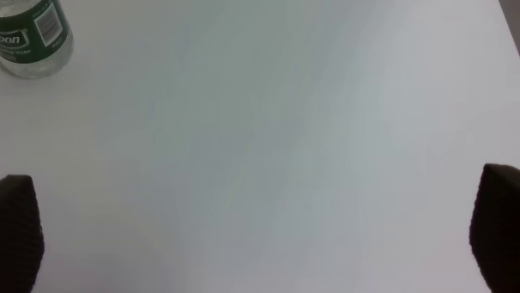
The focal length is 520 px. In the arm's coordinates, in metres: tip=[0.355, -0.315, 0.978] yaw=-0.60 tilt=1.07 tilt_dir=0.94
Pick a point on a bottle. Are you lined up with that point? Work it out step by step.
Bottle: at (17, 9)
Going straight down, the gripper lands: below the picture
Gap right in the picture ≈ -0.152 m
Gap up in the picture ≈ 0.219 m
Picture right, in the arm's axes = (cos(yaw), sin(yaw)) = (cos(-0.60), sin(-0.60)) = (0.825, -0.565)
Picture up, in the arm's axes = (-sin(yaw), cos(yaw)) = (0.565, 0.825)
Move = gap right × picture right + gap up × picture up = -0.152 × (0.825, -0.565) + 0.219 × (0.565, 0.825) = (-0.002, 0.267) m
New position = tip + move = (0.355, -0.315) + (-0.002, 0.267) = (0.353, -0.048) m
Length of the move = √((-0.002)² + 0.267²) = 0.267 m
Lined up (within 0.02 m)? 0.267 ≥ 0.02, so no
